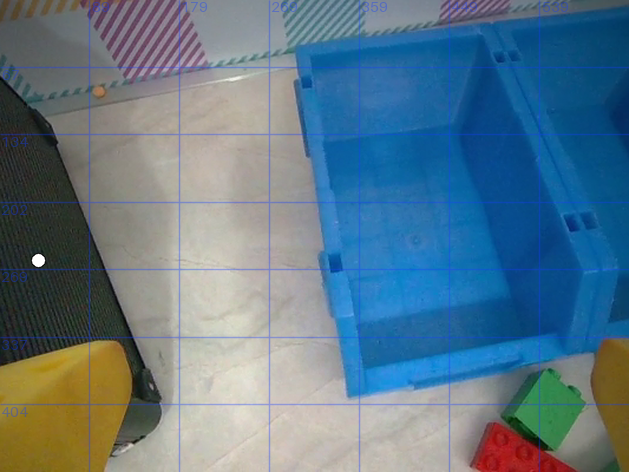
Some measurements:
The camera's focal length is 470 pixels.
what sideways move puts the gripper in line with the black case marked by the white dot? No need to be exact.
176 mm left.

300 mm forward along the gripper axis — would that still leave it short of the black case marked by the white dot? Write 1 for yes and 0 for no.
0

